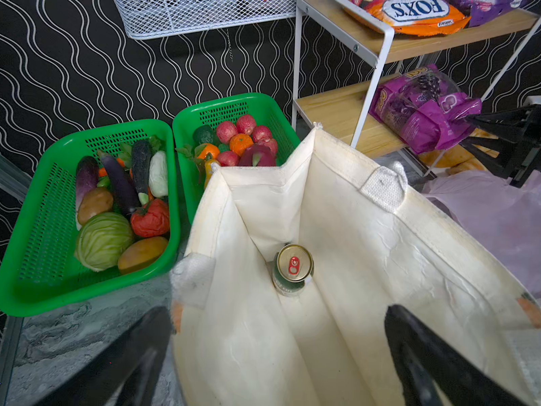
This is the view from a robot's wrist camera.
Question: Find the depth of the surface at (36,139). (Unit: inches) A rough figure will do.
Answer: Roughly 20 in.

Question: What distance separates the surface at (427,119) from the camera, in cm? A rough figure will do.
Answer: It's 37 cm away.

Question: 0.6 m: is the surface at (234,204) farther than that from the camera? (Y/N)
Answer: N

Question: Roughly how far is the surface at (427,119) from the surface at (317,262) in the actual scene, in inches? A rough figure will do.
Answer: It's about 12 in.

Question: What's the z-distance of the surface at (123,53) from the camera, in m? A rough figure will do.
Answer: Around 0.46 m.

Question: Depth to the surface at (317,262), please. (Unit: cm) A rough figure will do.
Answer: Around 40 cm.

